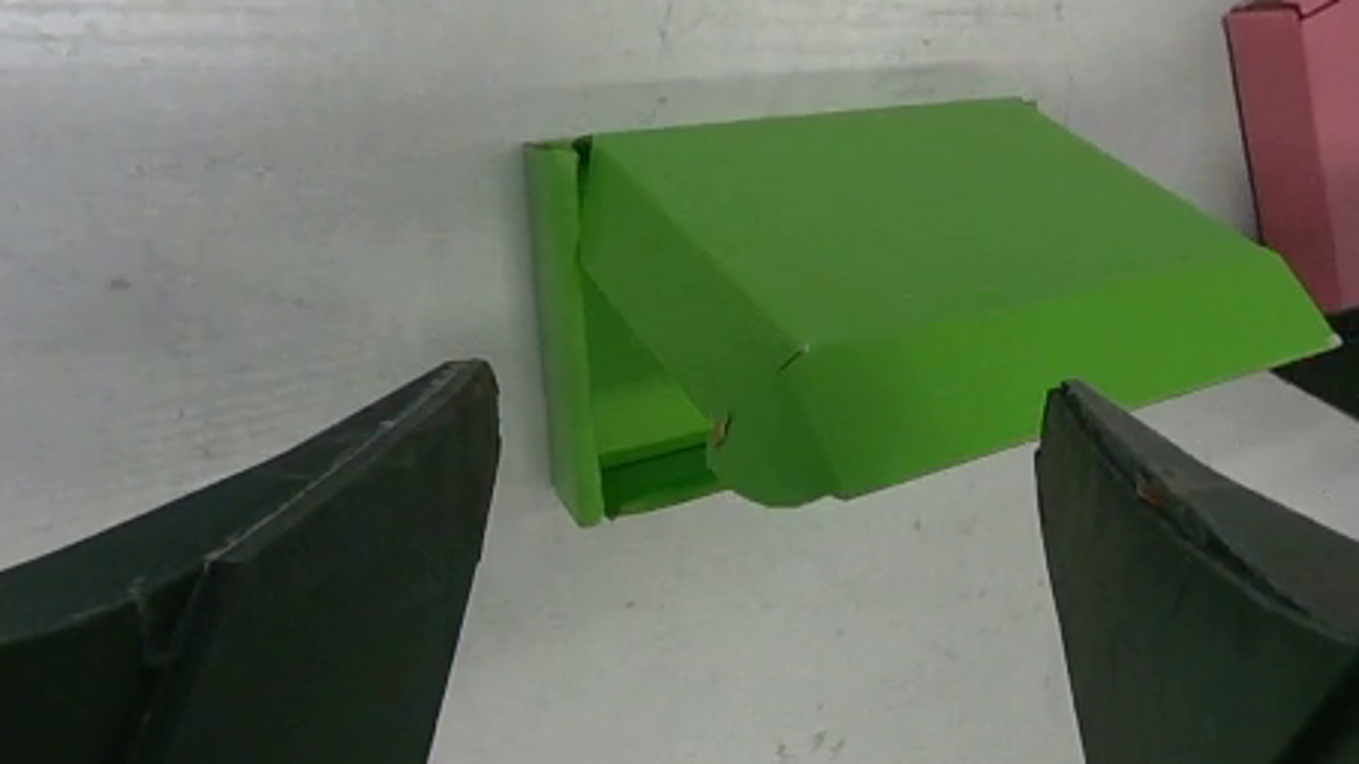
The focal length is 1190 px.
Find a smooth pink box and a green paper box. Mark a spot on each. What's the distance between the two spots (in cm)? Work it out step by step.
Smooth pink box: pixel (1339, 55), depth ≈ 37.1 cm
Green paper box: pixel (813, 308), depth ≈ 19.1 cm
Offset in the image plane ≈ 18.3 cm
Depth offset = 37.1 - 19.1 = 18.0 cm
Total distance = sqrt(offset in the image plane^2 + depth offset^2) = sqrt(18.3^2 + 18.0^2) = 25.7 cm
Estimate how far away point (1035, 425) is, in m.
0.192
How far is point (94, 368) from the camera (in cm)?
21.5
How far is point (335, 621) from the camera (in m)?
0.100
